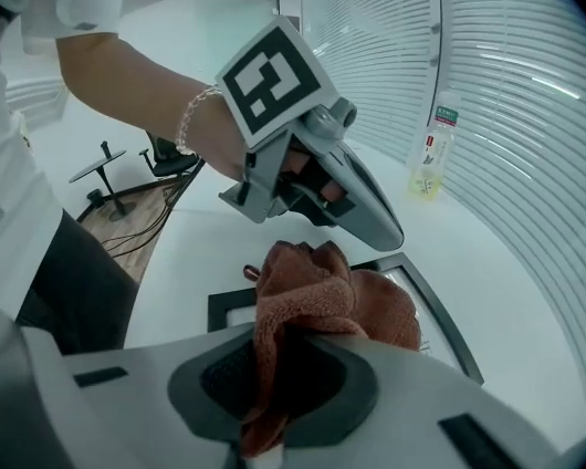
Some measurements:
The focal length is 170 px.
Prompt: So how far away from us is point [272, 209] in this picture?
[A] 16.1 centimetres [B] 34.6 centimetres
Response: A

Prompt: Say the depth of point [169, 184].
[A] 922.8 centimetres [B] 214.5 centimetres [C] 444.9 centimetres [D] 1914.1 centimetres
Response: B

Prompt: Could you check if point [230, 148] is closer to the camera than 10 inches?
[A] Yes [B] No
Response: A

